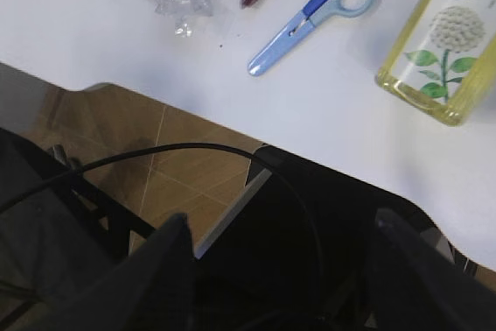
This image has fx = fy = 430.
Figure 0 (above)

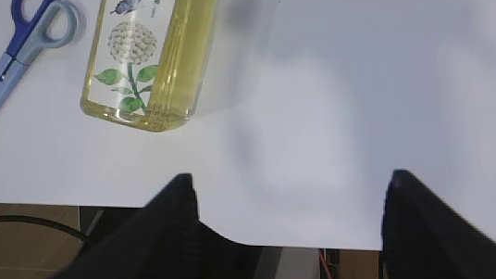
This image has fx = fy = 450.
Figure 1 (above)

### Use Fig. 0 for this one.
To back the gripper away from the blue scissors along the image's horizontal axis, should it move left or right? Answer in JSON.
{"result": "left"}

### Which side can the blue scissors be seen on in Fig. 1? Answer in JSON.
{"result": "left"}

